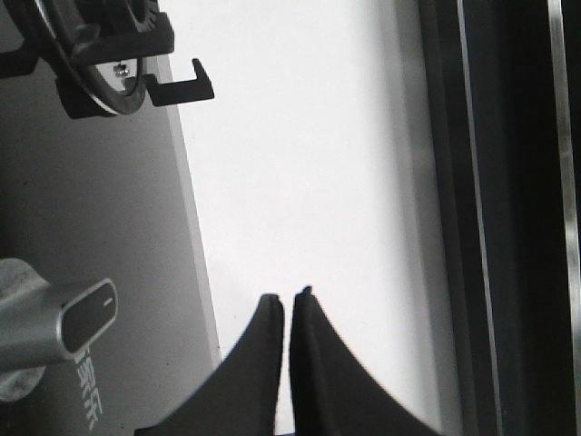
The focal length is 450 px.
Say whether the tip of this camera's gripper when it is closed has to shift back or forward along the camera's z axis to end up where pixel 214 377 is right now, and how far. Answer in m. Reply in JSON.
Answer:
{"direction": "back", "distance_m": 0.042}

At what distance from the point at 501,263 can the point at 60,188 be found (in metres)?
0.498

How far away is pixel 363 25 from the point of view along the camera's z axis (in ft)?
1.797

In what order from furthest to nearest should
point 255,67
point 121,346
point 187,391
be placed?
point 255,67, point 187,391, point 121,346

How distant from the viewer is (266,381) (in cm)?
7.3

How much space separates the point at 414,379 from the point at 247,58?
18.43 inches

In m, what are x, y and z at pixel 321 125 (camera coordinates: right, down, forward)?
(0.038, -0.093, 0.559)

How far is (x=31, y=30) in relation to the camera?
210mm

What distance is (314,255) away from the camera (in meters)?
0.574

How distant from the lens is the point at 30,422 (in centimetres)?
16.5

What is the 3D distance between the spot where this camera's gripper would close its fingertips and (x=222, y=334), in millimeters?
489

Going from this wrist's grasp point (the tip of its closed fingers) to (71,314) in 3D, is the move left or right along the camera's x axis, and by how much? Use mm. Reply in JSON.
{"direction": "left", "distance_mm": 60}

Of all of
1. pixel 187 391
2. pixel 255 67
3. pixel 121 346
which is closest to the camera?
pixel 121 346

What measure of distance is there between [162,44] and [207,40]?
13.26 inches

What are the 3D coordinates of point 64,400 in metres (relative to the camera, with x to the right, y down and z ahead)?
(-0.096, 0.085, 0.192)

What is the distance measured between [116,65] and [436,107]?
0.375 m

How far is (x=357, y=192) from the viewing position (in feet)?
1.868

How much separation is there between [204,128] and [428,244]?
0.321 m

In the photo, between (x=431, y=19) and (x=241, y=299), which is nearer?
(x=431, y=19)

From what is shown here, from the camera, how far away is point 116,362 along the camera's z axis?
0.251 m

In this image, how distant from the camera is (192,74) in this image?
1.788 feet

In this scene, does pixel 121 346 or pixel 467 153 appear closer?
pixel 121 346

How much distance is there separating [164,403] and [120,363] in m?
0.085

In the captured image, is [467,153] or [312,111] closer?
[467,153]

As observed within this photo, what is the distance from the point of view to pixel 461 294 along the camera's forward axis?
1.769 ft

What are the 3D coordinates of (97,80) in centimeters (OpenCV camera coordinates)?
(-10.9, -6.7, 25.3)

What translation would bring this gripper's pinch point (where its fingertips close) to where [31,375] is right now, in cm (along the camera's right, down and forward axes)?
(-9.5, 3.2, 5.0)
